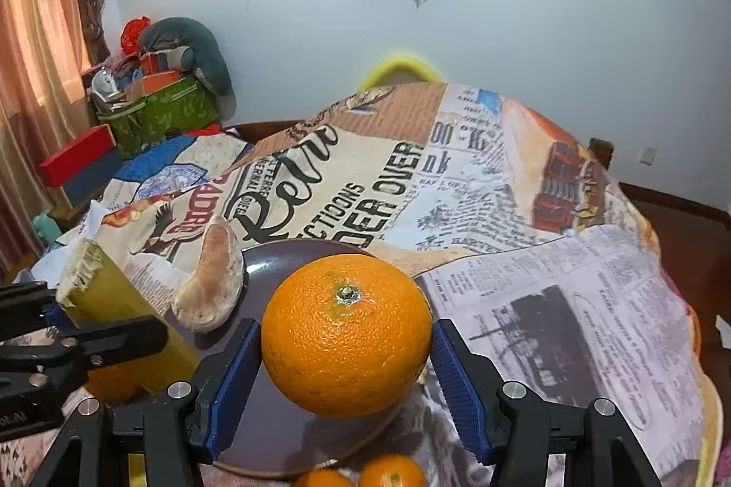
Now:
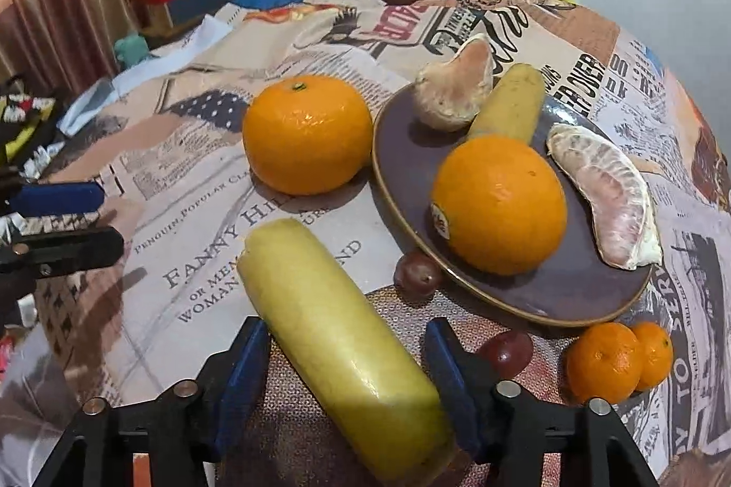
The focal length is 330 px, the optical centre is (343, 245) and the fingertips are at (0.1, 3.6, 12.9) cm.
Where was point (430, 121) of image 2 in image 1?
[199, 331]
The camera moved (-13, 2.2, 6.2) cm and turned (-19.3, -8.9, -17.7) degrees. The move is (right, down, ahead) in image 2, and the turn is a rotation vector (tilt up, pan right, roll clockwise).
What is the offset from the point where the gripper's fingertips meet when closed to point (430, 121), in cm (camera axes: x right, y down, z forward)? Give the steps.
Same point in image 1: (199, 331)
Lens distortion: too large to triangulate
Estimated depth ≈ 17.5 cm
Right of the camera ≈ 4.9 cm
Down from the camera ≈ -7.1 cm
Offset = (right, down, depth) - fingertips = (4.9, -7.1, 17.5) - (0.1, 3.6, 12.9) = (4.8, -10.7, 4.6) cm
If I closed now, would that point be between the fingertips? no
